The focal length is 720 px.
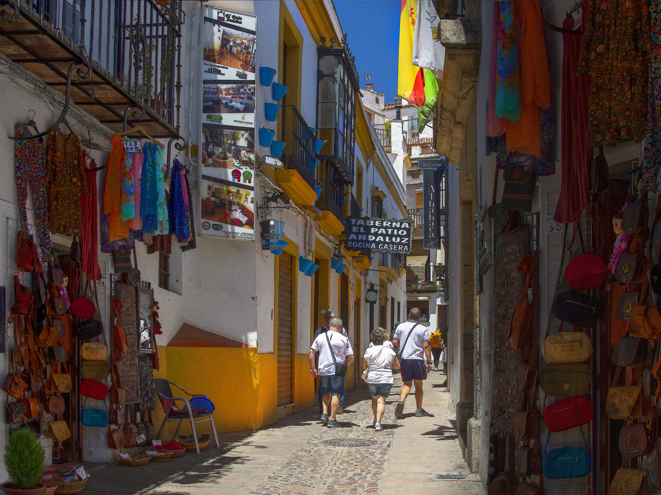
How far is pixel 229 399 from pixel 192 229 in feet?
8.80

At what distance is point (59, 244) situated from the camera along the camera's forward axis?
6740mm

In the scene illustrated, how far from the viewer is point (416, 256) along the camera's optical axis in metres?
37.1

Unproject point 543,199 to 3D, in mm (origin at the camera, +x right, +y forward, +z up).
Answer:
(1395, 4698, 314)

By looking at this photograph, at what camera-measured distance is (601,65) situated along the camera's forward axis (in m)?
3.79

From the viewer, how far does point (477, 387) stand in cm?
723

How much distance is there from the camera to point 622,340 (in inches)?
146

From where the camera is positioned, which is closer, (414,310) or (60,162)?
(60,162)

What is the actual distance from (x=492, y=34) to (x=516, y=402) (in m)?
2.51

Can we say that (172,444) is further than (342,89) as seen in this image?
No

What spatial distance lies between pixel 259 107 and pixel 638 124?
743 centimetres

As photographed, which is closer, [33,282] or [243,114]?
[33,282]

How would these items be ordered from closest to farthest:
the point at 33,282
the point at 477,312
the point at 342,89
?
the point at 33,282, the point at 477,312, the point at 342,89

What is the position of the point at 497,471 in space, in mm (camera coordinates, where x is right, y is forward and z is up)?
(1293, 5545, -1736)

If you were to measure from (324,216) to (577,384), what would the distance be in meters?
10.5

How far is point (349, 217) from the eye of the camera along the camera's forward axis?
16818 mm

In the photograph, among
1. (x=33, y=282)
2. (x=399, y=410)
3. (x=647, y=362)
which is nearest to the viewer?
(x=647, y=362)

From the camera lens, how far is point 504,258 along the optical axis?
5.28 metres

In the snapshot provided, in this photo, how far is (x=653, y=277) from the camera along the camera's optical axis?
349 centimetres

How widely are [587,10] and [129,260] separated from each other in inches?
208

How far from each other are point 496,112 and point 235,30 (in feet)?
19.6

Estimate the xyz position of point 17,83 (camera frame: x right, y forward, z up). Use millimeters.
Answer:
(-2529, 5752, 1328)

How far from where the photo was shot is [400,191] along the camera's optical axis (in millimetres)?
30986
